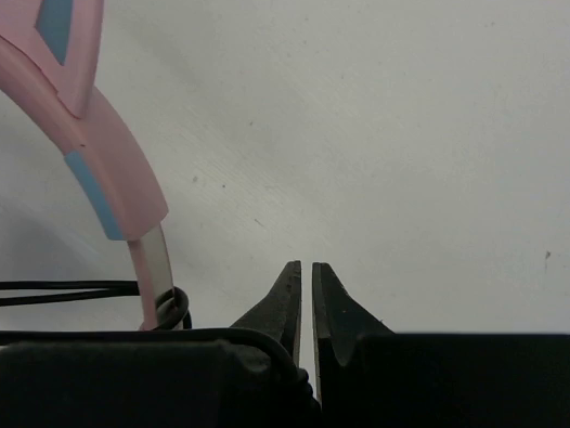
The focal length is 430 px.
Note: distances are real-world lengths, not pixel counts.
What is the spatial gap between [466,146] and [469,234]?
0.09 metres

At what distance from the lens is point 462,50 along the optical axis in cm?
41.5

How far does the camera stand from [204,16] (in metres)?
0.33

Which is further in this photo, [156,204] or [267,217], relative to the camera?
[267,217]

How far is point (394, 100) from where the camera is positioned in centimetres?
39.4

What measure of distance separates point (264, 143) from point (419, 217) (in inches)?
6.73

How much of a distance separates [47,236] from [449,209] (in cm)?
35.4

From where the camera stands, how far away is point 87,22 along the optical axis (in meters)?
0.09

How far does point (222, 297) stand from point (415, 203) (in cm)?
20.3

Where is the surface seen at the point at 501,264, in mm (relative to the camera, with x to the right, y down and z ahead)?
(236, 56, 452)

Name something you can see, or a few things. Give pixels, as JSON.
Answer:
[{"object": "cable", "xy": [46, 286]}]

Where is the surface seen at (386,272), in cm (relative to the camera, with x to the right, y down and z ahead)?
(9.7, 5.6, 40.5)

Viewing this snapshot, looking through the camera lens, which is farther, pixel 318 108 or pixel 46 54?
pixel 318 108

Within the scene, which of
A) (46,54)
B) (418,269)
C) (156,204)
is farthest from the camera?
(418,269)

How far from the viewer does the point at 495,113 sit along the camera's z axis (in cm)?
43.4

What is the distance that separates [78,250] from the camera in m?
0.32

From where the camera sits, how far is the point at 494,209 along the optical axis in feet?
1.45

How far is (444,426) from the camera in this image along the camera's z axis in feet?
0.10
